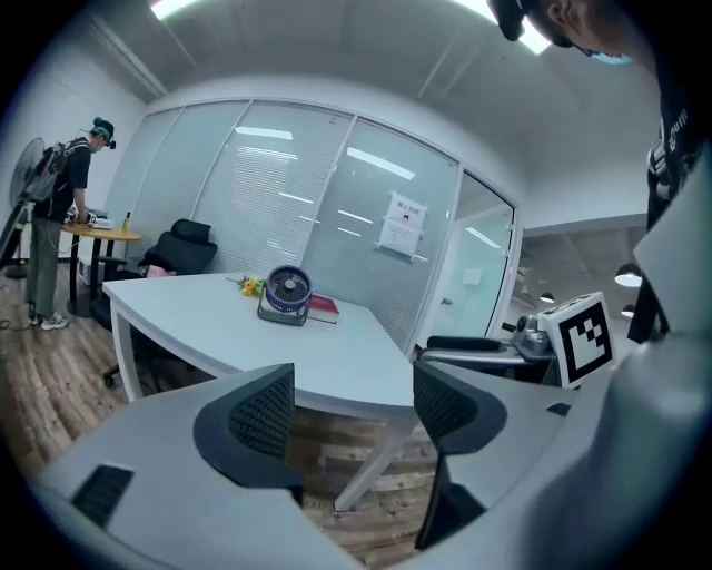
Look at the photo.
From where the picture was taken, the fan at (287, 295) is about 20.8 in away.
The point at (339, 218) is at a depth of 49.4 in.
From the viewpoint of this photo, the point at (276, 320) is 21.0 in away.
